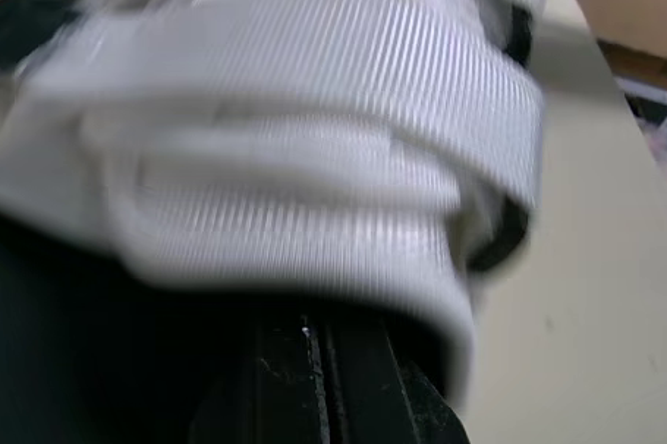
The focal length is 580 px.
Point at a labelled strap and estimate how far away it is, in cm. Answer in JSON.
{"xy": [377, 57], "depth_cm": 7.9}
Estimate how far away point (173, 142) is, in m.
0.076
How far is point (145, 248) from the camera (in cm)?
7.3
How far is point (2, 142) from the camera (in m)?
0.100
